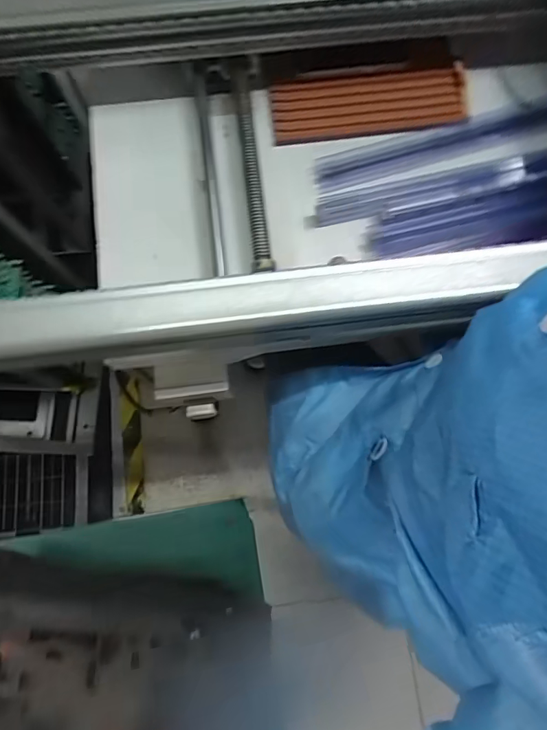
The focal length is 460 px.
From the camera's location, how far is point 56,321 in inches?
15.17

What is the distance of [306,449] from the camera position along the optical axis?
56.7 centimetres

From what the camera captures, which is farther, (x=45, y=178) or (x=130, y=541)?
(x=45, y=178)

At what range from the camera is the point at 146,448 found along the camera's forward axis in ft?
3.646

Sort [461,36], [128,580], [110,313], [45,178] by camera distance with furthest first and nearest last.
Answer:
[45,178], [461,36], [128,580], [110,313]

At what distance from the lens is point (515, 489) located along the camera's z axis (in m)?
0.220

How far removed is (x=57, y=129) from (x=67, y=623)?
96.3 cm

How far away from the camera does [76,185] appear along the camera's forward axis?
3.452 ft

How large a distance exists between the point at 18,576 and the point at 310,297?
0.361 meters

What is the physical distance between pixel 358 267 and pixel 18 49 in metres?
0.417

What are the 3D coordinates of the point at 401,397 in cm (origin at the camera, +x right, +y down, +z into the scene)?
(13.1, 3.3, 47.3)

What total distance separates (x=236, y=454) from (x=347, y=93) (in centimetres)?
76.1

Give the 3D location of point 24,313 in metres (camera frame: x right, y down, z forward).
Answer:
(-0.209, -0.044, 0.387)

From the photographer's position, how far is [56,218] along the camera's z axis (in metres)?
1.075

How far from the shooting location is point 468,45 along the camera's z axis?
52.6 cm

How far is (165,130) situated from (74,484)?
730 millimetres

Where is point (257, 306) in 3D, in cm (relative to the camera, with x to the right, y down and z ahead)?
(-1.4, -5.0, 39.7)

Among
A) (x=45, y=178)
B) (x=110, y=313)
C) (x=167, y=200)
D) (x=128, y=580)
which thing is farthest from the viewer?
(x=45, y=178)

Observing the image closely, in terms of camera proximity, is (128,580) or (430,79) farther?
(430,79)

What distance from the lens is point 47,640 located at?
1.244 ft

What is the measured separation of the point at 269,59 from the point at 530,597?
0.567 meters

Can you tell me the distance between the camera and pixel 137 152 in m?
0.587

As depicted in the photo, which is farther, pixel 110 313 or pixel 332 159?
pixel 332 159
